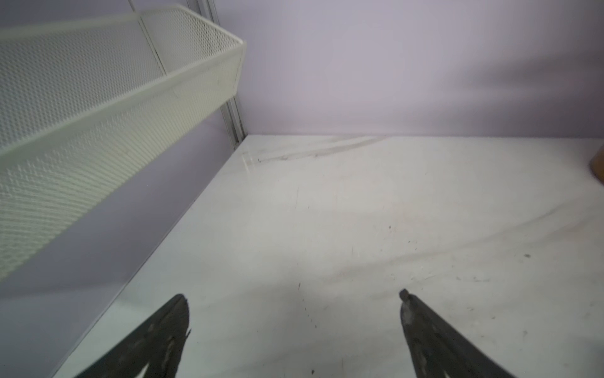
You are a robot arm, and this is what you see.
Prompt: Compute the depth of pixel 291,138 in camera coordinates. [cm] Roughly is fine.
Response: Approximately 46 cm.

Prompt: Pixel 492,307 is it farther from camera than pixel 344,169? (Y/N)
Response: N.

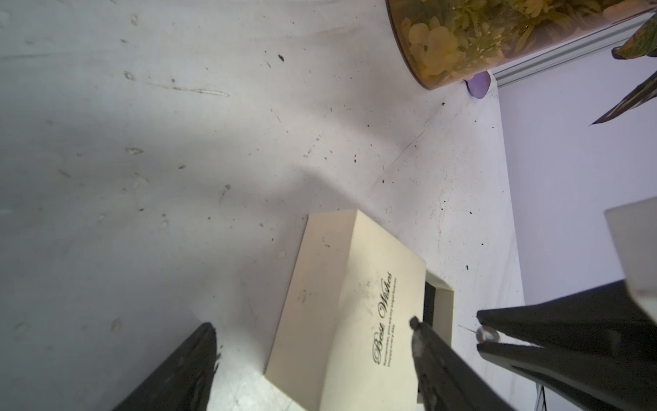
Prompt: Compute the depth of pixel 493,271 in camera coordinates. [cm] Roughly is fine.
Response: Approximately 43 cm.

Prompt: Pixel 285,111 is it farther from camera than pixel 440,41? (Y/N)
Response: N.

